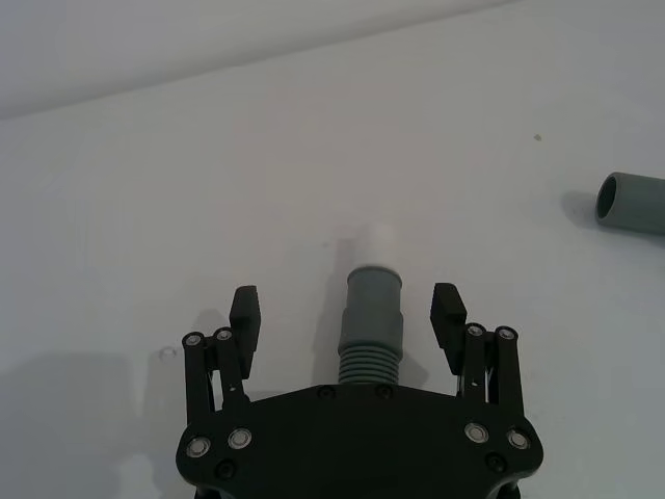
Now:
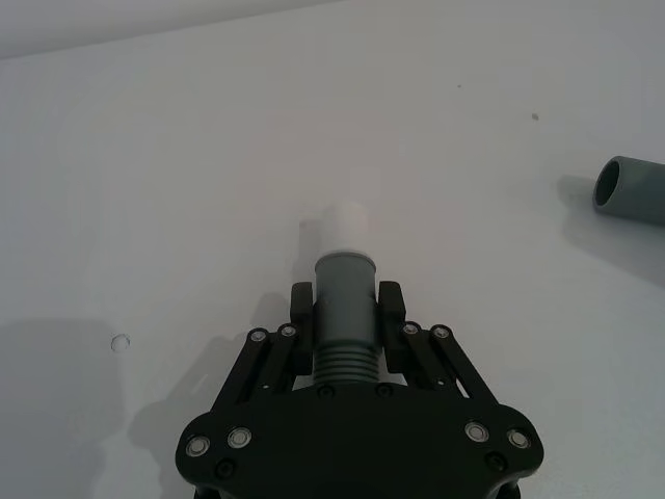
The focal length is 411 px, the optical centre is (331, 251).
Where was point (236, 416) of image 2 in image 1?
on the gripper
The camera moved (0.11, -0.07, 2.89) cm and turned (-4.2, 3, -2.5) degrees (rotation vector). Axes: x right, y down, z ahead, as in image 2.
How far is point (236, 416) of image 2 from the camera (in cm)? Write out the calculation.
Same point in image 1: it moves with the camera, so can't triangulate
Estimated depth ≈ 9.6 cm
